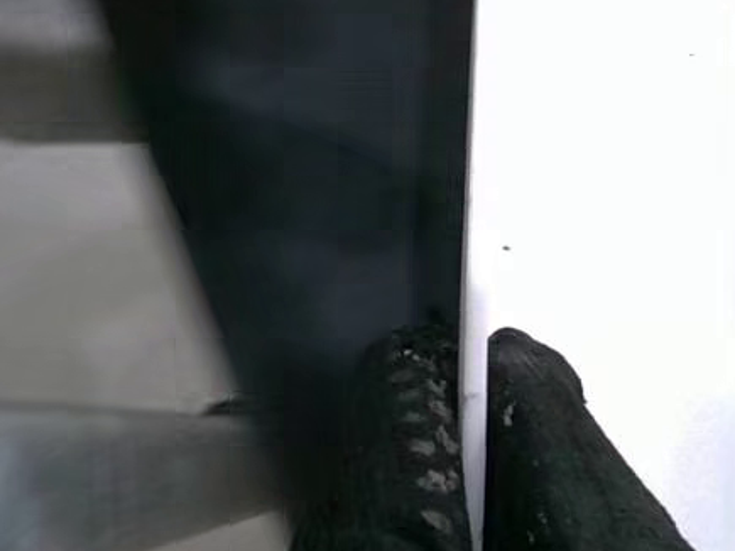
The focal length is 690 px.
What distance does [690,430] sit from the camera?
0.127m

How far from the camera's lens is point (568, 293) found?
0.122 metres

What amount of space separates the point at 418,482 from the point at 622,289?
0.270ft

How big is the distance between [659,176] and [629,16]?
3.5 centimetres

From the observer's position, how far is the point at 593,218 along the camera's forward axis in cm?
12.9

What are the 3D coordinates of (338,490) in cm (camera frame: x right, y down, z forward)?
(-0.3, 2.0, 6.3)

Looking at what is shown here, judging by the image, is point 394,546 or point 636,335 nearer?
point 394,546

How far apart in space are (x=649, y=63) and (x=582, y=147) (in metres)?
0.031

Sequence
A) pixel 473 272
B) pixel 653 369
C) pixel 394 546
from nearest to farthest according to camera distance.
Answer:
1. pixel 394 546
2. pixel 473 272
3. pixel 653 369

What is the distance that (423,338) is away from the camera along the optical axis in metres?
0.080

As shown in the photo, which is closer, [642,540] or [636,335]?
[642,540]

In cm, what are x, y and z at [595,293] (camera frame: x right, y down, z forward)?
(4.3, 0.3, 12.5)

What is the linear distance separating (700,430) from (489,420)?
7.5 centimetres

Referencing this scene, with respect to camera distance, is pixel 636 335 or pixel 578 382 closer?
pixel 578 382

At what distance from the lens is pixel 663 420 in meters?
0.125

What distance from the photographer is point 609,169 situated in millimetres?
133

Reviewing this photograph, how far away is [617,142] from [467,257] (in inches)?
2.45

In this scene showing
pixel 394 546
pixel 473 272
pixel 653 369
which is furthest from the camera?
pixel 653 369

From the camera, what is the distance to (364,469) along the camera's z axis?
63mm

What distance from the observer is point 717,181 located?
148 millimetres

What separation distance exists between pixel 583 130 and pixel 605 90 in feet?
0.037

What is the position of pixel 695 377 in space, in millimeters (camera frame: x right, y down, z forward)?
(65, 20, 131)

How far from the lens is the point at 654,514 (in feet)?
0.195
